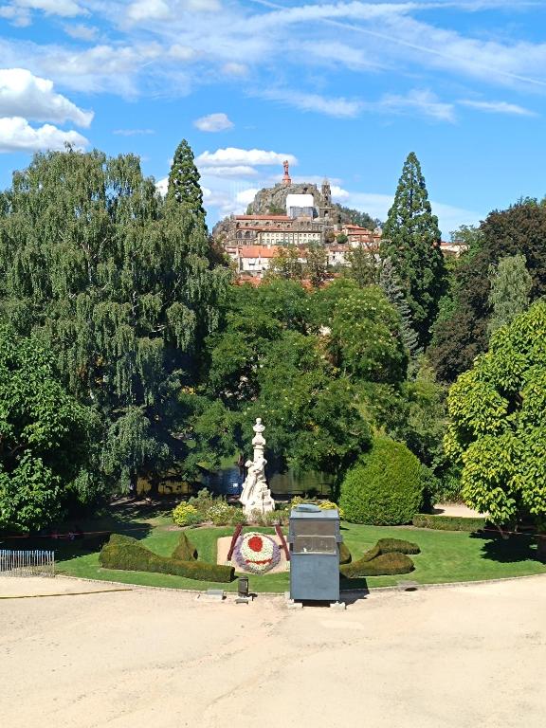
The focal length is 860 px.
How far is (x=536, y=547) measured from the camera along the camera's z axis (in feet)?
113

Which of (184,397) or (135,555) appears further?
(184,397)

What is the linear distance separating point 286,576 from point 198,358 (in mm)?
15290

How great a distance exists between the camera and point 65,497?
112ft

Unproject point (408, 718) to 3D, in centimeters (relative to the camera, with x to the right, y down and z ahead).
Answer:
(285, 747, 1825)

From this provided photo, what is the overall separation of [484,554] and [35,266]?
73.7 ft

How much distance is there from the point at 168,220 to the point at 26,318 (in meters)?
7.96

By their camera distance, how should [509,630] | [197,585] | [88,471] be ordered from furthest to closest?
[88,471]
[197,585]
[509,630]

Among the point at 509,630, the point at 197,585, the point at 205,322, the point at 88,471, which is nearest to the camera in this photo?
the point at 509,630

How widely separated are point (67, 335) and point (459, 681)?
23.3 meters

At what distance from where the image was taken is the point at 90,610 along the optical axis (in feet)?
85.1

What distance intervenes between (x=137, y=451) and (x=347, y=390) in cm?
990

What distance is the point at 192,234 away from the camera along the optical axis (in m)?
40.9

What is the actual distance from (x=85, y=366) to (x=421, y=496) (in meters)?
16.5

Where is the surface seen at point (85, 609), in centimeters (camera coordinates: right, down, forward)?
(-566, 741, 2616)

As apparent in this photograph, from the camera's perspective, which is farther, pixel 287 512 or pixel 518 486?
pixel 287 512

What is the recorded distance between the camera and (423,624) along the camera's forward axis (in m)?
24.8

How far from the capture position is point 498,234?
61438 millimetres

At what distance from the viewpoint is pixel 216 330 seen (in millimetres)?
42812

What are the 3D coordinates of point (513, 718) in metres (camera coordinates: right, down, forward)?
(5.06, 7.48, 18.22)

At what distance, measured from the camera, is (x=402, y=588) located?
93.5 ft

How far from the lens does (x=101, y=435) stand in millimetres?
38344

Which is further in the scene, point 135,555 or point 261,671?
point 135,555
